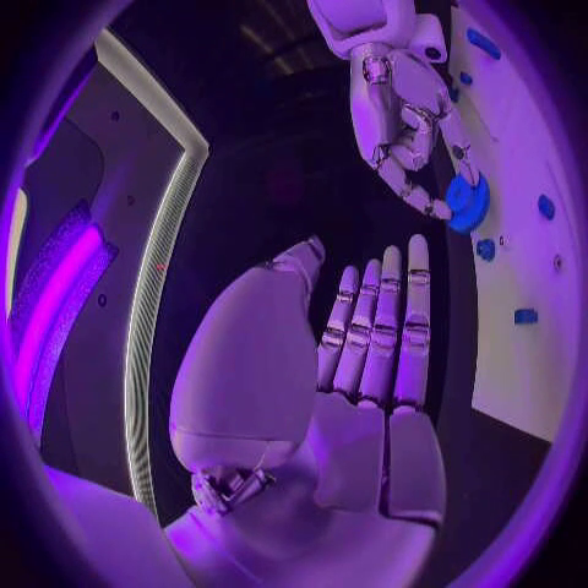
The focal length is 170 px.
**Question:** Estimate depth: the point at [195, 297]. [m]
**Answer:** That's 0.833 m.

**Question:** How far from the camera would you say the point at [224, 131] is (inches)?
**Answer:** Maybe 52.1 in.

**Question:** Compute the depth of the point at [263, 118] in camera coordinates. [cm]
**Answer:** Roughly 113.2 cm.

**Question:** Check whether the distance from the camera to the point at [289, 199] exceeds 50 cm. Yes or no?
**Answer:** Yes

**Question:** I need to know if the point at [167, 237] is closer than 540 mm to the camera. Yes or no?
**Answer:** No

